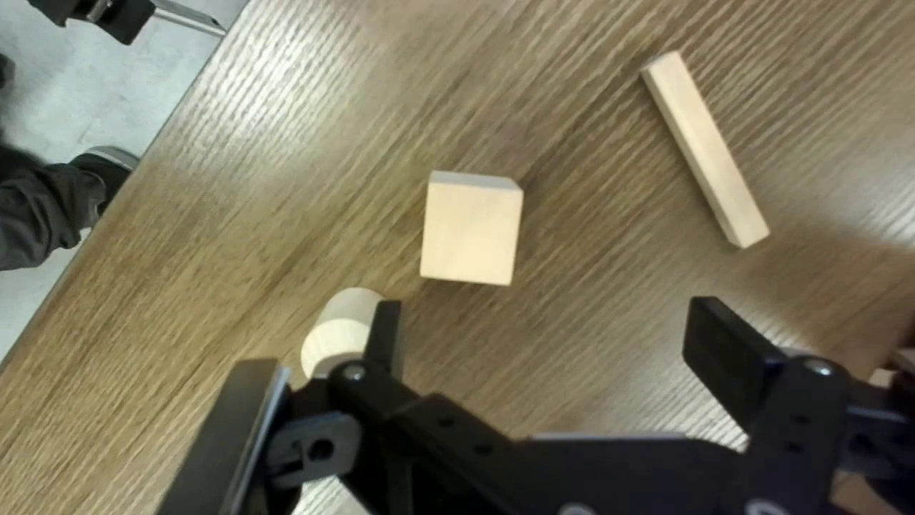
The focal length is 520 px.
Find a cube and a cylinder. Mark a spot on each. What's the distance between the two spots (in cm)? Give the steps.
Cube: pixel (472, 232), depth ≈ 16.5 cm
Cylinder: pixel (339, 333), depth ≈ 17.6 cm
Gap in the image plane ≈ 5.5 cm
Depth gap = 17.6 − 16.5 = 1.1 cm
Total distance = √(gap in the image plane² + depth gap²) = √(5.5² + 1.1²) = 5.6 cm
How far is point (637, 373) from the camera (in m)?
0.212
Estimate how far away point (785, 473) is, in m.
0.076
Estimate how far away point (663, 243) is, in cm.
19.5
